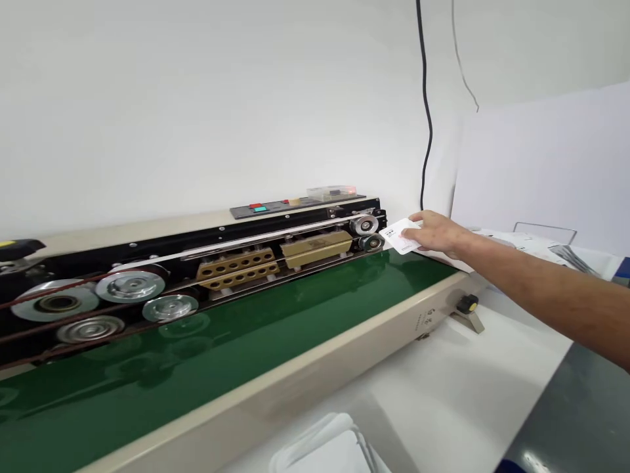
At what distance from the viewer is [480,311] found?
13.30 inches

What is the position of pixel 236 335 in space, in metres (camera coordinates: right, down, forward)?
(-0.106, 0.183, 0.327)

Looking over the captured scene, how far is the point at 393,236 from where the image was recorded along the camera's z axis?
0.340m

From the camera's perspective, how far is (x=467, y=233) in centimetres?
21.8

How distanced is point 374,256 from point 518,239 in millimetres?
365

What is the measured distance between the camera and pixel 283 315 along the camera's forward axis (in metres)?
0.346

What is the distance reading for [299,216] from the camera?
35.0 centimetres

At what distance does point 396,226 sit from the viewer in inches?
13.95

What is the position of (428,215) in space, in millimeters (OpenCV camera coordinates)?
(168, -41, 281)

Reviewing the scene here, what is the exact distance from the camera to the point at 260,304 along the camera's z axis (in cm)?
33.7

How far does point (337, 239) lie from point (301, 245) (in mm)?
60

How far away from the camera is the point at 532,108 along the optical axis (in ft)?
1.726

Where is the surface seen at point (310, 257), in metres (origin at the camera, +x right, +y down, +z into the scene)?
(-0.004, 0.044, 0.343)

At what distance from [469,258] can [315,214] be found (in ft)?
0.804

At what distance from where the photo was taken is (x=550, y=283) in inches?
6.21
